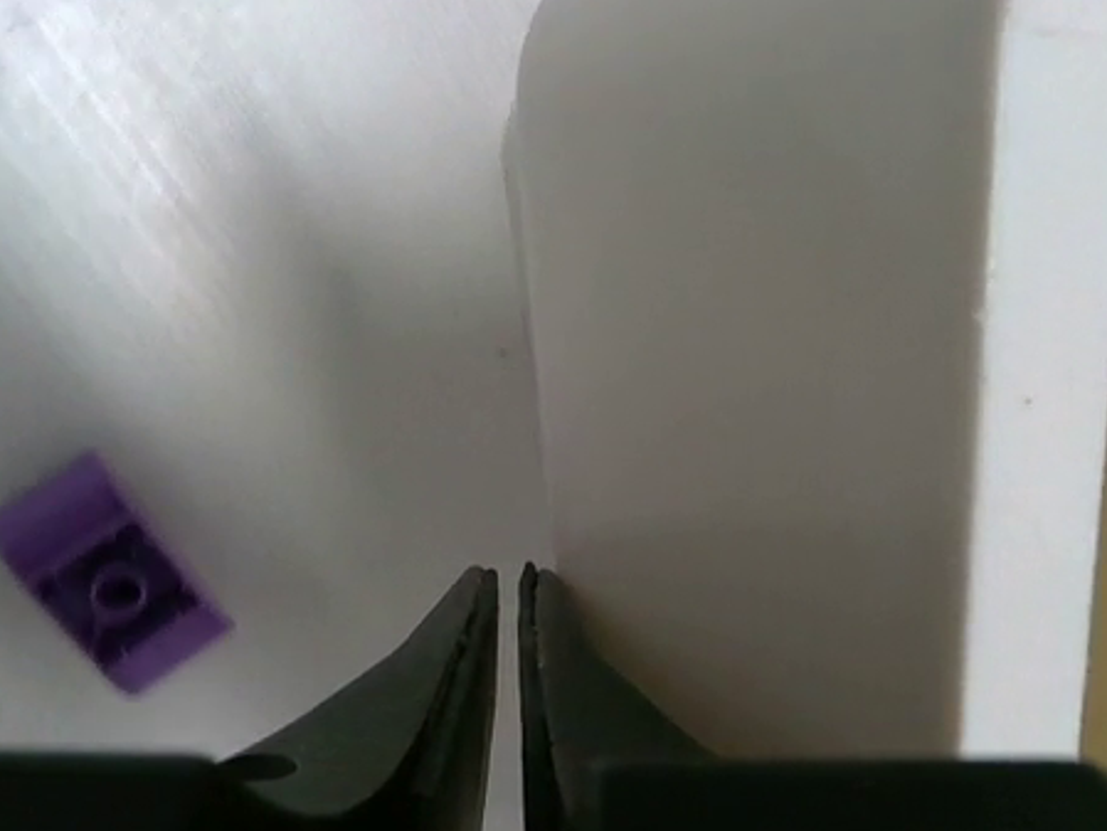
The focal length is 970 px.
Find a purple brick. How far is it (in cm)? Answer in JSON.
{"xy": [70, 538], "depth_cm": 23.6}
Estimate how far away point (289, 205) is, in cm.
26.0
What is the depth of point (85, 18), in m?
0.230
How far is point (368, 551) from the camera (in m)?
0.292
